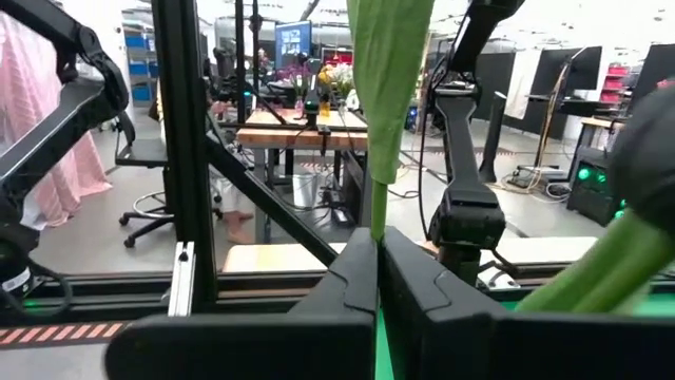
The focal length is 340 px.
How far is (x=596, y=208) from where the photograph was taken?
2.880 metres

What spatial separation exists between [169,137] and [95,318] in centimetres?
25.4

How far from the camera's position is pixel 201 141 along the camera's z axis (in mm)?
367

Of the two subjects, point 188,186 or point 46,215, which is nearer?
point 188,186

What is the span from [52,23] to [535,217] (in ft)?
10.499

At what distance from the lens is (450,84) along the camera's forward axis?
582 mm

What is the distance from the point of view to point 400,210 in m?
2.801

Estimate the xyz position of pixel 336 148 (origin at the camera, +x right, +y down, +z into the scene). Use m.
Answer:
(0.003, -0.188, 1.665)

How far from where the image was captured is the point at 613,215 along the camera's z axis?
2.559m

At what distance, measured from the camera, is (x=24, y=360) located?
373mm

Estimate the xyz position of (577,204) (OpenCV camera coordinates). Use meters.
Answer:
(2.159, 0.153, 3.048)

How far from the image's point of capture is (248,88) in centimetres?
172.4

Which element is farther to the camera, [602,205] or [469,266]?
[602,205]

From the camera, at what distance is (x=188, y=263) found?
1.284 ft

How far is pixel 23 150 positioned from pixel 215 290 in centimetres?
30.4

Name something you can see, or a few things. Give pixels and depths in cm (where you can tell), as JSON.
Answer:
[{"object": "broad leaf", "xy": [388, 63]}, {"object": "thin green stem", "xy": [377, 234], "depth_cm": 9.8}, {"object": "green tulip stem", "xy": [377, 212]}]

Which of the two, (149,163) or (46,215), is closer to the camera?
(149,163)

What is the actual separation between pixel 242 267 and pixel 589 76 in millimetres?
3877
